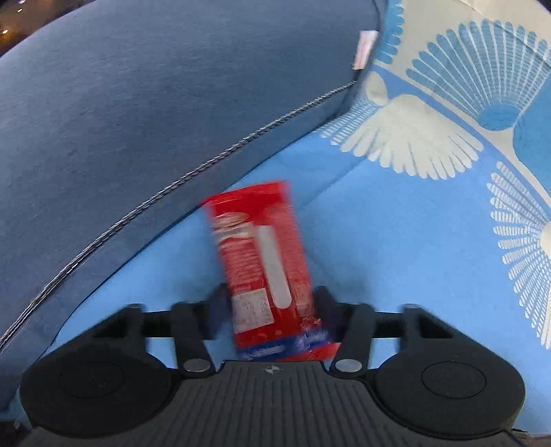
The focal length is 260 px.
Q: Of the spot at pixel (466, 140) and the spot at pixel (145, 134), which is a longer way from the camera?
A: spot at pixel (466, 140)
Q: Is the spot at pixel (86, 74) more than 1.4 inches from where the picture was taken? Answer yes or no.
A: Yes
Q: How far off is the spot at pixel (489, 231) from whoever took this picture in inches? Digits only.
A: 8
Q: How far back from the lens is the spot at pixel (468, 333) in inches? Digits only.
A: 6
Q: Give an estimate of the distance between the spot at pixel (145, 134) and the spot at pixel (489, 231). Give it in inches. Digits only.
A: 12
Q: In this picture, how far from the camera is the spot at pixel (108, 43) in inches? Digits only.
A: 3
